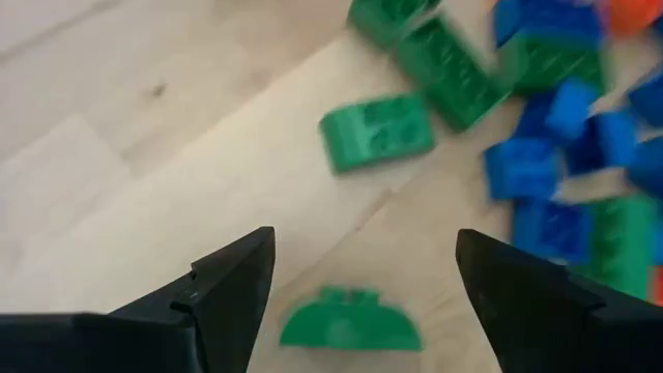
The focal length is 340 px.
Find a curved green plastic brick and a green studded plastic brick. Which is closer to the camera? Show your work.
Curved green plastic brick: pixel (344, 321), depth ≈ 14.9 cm
Green studded plastic brick: pixel (378, 130), depth ≈ 18.4 cm
Comparison: 14.9 < 18.4
Closer: curved green plastic brick
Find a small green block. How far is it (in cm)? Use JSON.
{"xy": [620, 265], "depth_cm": 18.0}
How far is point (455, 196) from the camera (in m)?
0.200
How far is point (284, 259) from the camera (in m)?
0.178
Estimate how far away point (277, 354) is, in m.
0.170
